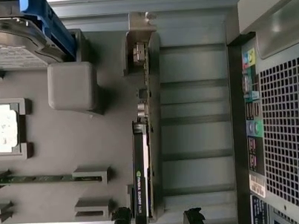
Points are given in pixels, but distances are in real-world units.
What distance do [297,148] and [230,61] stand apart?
0.419 feet

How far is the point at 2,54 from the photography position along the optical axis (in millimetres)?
234

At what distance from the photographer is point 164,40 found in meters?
0.331

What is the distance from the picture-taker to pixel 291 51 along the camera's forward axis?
0.219m

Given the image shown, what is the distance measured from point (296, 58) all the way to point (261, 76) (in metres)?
0.061

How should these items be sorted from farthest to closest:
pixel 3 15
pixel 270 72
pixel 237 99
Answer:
pixel 237 99 > pixel 270 72 > pixel 3 15

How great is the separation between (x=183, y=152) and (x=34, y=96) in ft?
0.576

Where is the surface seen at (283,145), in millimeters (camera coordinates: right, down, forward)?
(109, 28, 238)

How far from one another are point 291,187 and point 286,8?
0.440ft

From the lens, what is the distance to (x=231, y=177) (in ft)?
1.074

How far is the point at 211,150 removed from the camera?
0.328 meters

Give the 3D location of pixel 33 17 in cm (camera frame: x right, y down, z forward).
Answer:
(-7.0, -5.6, 17.6)

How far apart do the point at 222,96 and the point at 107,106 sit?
128 mm

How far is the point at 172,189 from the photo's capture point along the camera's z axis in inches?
12.80

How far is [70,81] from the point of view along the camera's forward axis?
18.0cm

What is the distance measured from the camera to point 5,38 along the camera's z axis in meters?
0.194

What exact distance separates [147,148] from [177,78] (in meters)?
0.114

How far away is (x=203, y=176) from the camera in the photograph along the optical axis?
0.327 metres

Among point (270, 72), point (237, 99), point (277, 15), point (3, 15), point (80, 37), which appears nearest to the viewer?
point (3, 15)

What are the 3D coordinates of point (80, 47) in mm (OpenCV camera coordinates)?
(-66, -62, 283)

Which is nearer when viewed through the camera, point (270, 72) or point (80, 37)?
point (270, 72)

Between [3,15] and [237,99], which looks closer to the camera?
[3,15]

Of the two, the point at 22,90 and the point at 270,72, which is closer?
the point at 270,72
